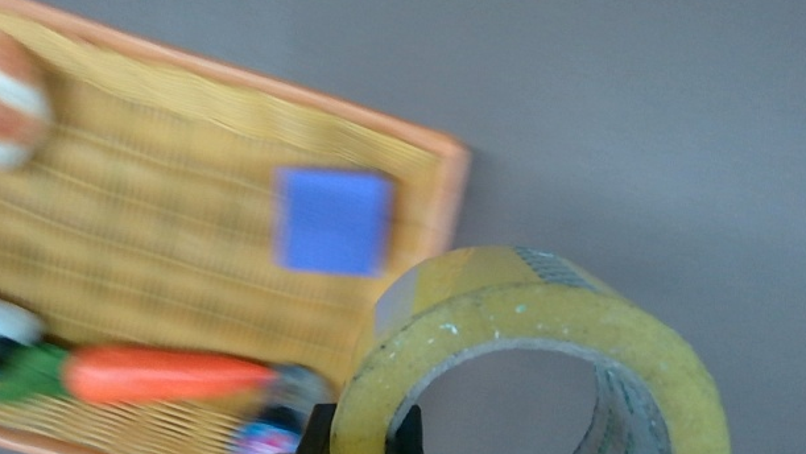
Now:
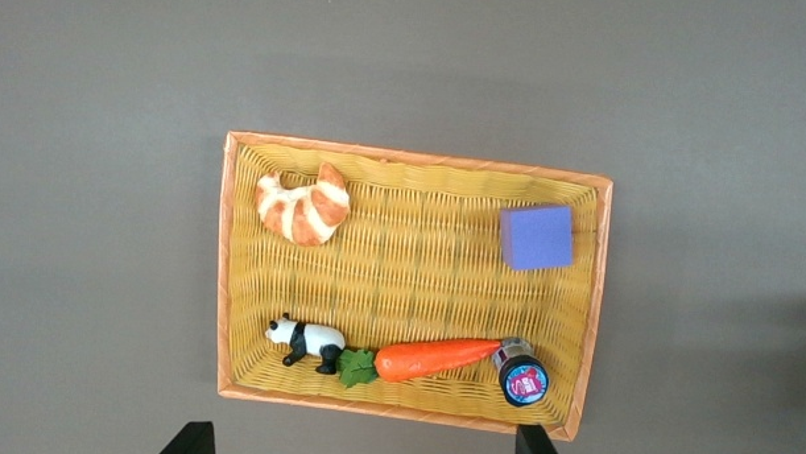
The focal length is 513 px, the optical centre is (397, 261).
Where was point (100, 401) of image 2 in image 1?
out of view
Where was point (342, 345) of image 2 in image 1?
[32, 336]
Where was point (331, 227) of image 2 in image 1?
[0, 144]
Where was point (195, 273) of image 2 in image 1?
out of view
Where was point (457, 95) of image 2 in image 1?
out of view
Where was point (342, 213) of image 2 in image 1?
[18, 123]
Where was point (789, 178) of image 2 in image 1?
[747, 201]
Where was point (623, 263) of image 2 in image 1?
hidden
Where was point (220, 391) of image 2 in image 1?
out of view
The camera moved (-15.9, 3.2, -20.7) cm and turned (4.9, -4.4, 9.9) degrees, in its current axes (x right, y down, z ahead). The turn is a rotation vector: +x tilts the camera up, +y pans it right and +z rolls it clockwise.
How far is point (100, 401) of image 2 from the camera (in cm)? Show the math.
Same point in image 1: out of view, so can't triangulate
Depth ≈ 62.8 cm
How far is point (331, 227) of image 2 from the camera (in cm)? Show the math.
Same point in image 1: (0, 144)
Lens distortion: small
With the camera's turn undone = (0, 144) rotated by (-4.9, 4.4, -9.9) degrees = (53, 256)
Shift in x = 53 - 331 = -278 px
Pixels from centre = 53 - 397 = -344 px
Depth = (focal length * move right - pixels from centre * move ahead) / shift = (513 * (-15.9) - (-344) * (-20.7)) / (-278) = (-8156.7 - 7120.8) / (-278) = -15277.5 / (-278) = 55.0 cm
